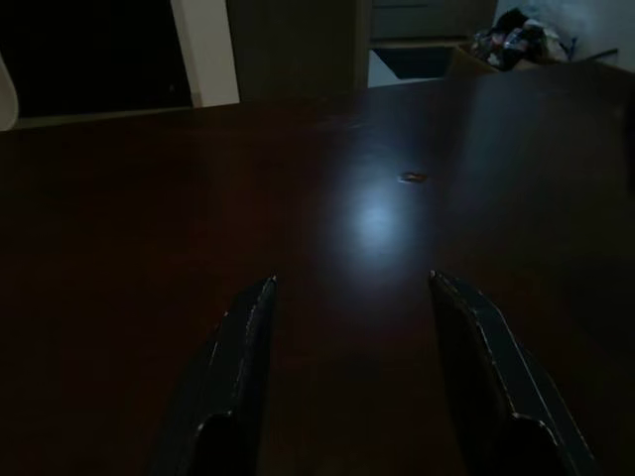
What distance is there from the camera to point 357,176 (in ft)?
1.318

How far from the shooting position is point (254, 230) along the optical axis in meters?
0.332

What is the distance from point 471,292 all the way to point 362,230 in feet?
0.773

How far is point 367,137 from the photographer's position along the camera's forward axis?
468mm

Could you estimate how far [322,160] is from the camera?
1.409 ft

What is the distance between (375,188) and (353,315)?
6.23 inches

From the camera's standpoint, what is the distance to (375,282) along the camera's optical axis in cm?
28.4

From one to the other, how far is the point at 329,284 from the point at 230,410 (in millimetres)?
218

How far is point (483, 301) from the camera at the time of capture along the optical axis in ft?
0.295

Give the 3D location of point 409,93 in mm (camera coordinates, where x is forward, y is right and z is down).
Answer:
(575, 128, -205)

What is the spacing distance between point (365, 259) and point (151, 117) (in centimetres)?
37.0

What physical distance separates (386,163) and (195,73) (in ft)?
3.726

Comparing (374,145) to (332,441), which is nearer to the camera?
(332,441)

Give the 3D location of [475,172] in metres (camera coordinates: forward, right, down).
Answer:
(0.407, 0.158, -0.066)

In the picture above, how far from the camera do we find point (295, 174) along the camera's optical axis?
407mm

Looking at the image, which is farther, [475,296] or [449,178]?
[449,178]

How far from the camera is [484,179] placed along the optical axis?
1.293 feet

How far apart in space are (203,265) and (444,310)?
0.757ft

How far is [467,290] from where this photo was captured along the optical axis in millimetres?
96

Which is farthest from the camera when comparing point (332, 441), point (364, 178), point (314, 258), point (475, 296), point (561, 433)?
point (364, 178)

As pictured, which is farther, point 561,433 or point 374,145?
point 374,145

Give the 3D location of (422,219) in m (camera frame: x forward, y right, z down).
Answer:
(0.343, 0.087, -0.015)

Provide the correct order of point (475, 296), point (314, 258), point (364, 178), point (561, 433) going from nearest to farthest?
point (561, 433) → point (475, 296) → point (314, 258) → point (364, 178)
